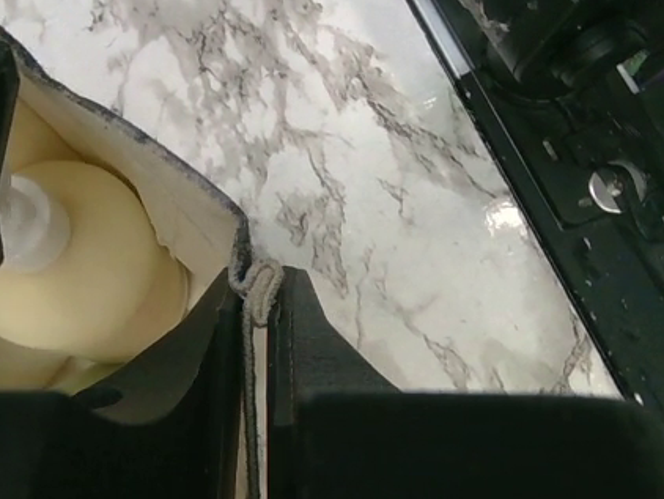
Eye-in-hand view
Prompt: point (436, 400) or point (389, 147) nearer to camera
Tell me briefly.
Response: Point (436, 400) sits closer.

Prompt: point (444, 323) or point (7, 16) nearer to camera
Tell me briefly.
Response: Point (444, 323) sits closer.

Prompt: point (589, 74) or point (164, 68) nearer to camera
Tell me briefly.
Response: Point (589, 74) sits closer.

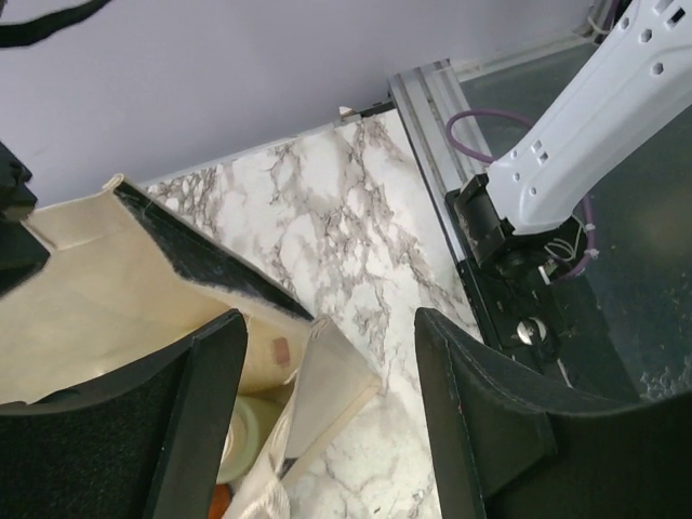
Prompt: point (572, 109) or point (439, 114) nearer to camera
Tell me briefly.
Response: Point (572, 109) sits closer.

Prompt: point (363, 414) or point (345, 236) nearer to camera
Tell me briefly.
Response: Point (363, 414) sits closer.

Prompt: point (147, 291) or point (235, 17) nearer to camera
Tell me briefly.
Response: Point (147, 291) sits closer.

